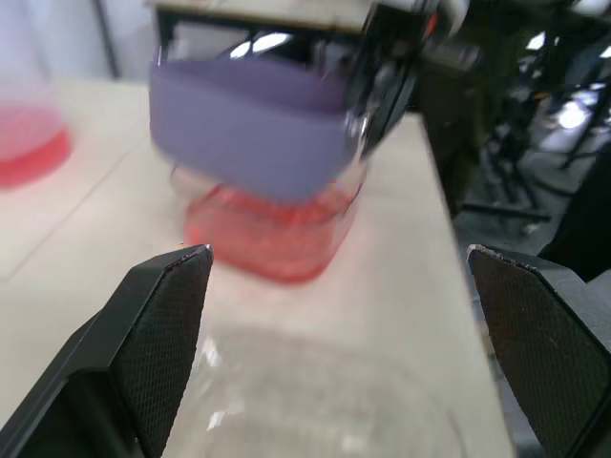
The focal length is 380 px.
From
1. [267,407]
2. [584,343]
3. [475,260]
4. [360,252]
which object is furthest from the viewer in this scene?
[360,252]

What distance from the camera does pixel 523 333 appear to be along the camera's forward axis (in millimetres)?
77

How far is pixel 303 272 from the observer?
1.027ft

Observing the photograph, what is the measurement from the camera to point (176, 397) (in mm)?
75

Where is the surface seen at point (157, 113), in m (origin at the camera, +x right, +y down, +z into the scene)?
(-0.103, -0.080, 0.258)

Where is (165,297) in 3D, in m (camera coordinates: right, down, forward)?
(-0.027, 0.013, 0.071)

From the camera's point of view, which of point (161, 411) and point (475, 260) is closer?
point (161, 411)

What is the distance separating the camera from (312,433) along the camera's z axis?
9.06 inches

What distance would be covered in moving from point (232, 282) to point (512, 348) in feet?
0.86

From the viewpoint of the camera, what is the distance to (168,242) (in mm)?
348

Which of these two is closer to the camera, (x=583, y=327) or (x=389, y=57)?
(x=583, y=327)

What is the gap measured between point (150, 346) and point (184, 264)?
20mm

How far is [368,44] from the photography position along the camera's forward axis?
0.26 m

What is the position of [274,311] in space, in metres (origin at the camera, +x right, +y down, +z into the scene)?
(-0.026, 0.066, 0.300)

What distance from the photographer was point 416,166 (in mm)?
501

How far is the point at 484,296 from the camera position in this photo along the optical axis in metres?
0.09

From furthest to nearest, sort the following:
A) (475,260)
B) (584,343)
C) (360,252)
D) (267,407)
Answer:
(360,252) > (267,407) > (475,260) > (584,343)

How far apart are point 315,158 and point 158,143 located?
118mm

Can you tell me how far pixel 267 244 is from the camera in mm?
297

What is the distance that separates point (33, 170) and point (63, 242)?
127 millimetres

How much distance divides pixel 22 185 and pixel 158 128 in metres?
0.24

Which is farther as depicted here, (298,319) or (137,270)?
(298,319)

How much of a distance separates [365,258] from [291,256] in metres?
0.09
